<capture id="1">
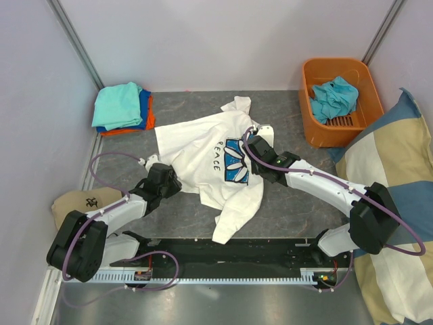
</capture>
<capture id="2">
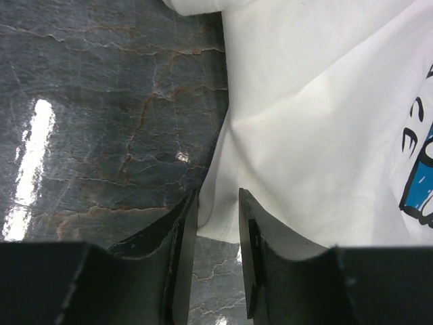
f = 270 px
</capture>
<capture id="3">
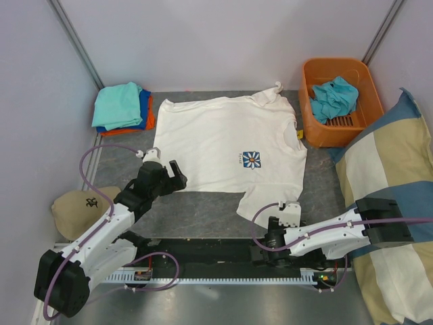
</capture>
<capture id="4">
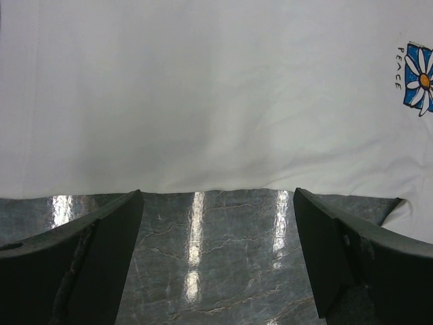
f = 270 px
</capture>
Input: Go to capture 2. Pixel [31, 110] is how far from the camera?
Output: Approx. 114 mm.
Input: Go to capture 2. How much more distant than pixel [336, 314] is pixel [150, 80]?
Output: Approx. 101 mm.
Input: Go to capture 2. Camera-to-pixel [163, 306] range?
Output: Approx. 68 mm.
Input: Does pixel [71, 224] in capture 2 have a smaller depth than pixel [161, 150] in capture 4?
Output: Yep.
